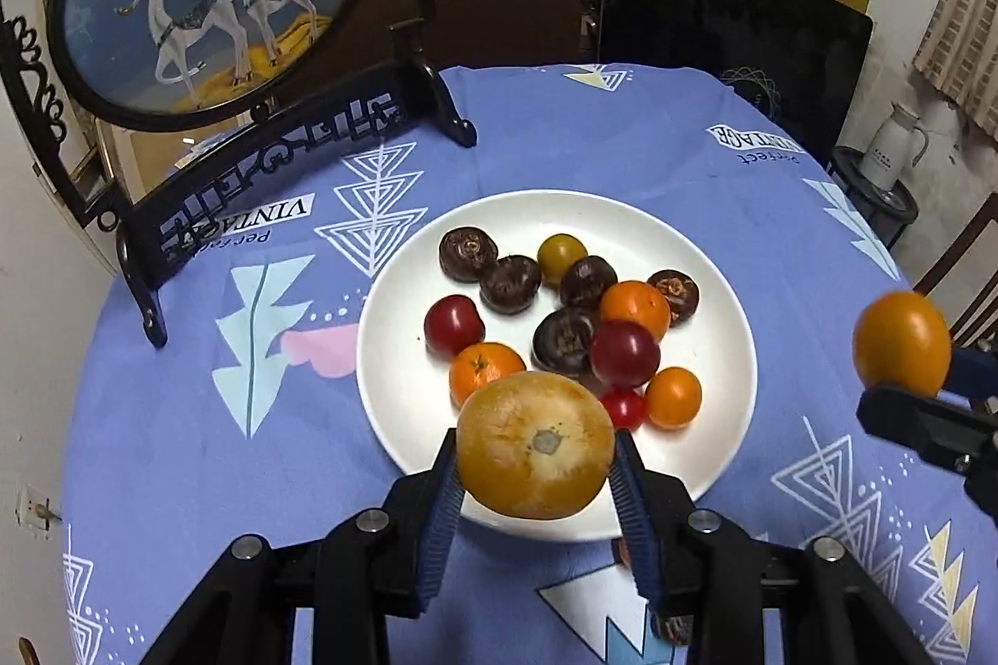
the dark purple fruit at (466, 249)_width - 4.1 centimetres
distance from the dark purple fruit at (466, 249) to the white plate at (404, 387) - 10.5 centimetres
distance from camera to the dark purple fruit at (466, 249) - 29.1 centimetres
